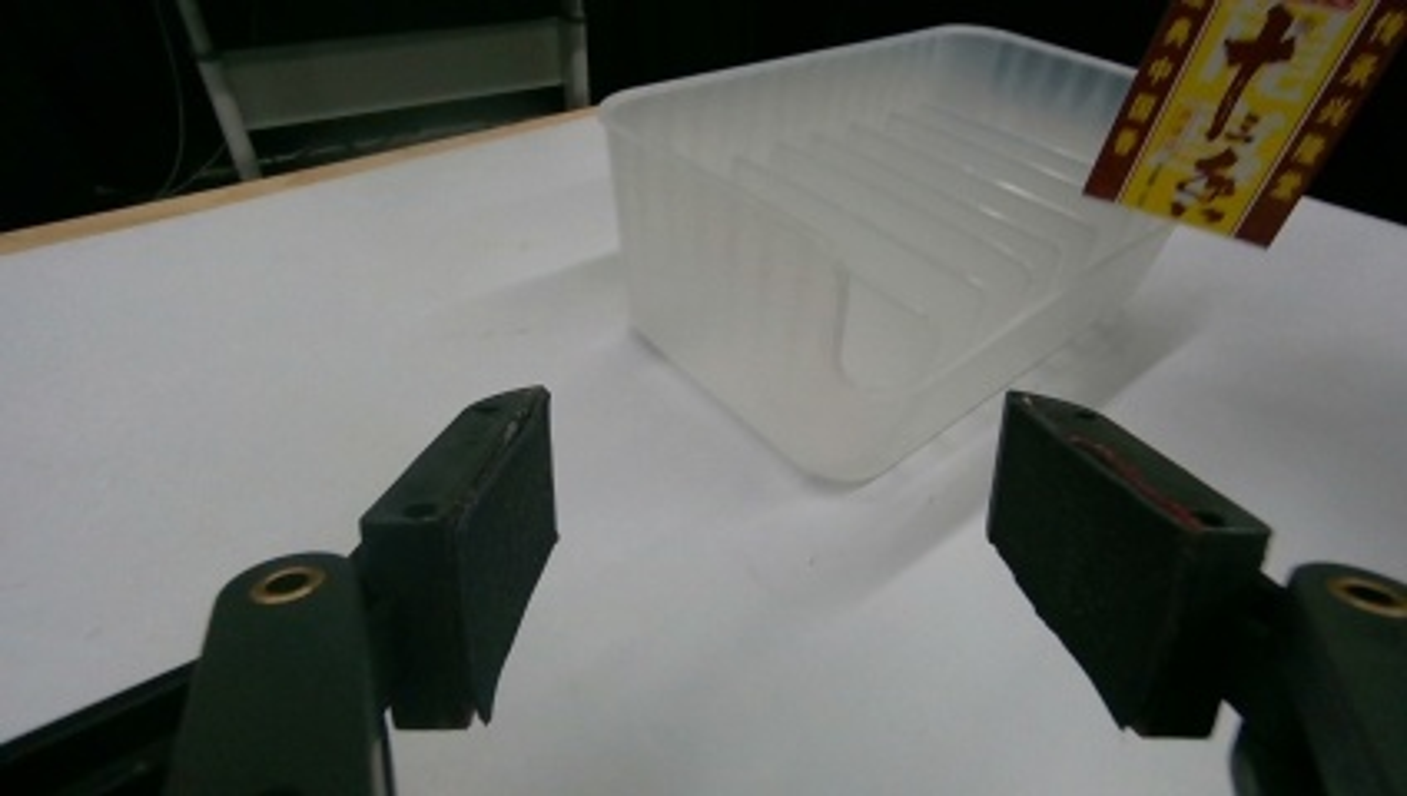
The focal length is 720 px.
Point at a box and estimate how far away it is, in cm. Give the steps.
Location: (1246, 101)
Edge pixels: (1151, 53), (1336, 141)
Size in the image = sqrt((1336 - 1151)^2 + (141 - 53)^2) = 205 px
Actual size ≈ 5.9 cm
Distance = focal length * actual size / size in the image = 720 * 5.9 / 205 = 20.7 cm
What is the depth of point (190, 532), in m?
0.218
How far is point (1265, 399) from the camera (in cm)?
30.0
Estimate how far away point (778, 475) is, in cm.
25.0
